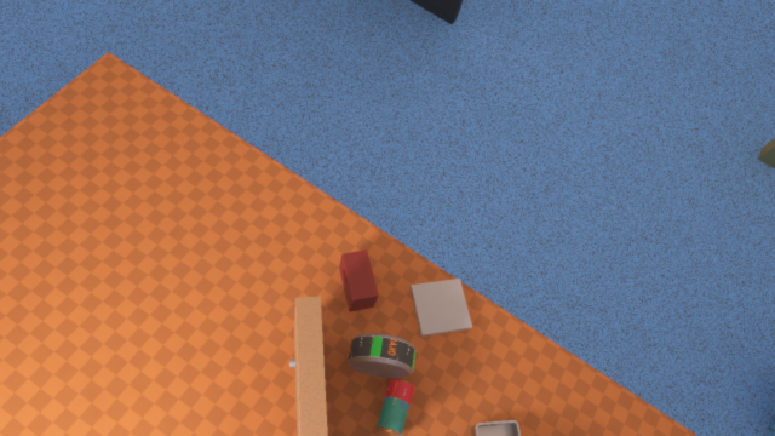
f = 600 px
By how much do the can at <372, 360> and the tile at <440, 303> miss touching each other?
~4.1 cm

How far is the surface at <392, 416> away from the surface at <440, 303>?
~17.6 cm

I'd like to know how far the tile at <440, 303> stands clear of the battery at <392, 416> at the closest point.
~7.5 cm

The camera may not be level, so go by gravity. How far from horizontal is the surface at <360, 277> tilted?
~0°

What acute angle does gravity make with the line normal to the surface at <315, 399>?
~0°

